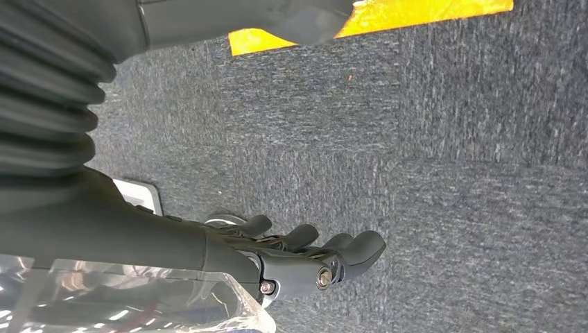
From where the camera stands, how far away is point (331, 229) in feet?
3.055
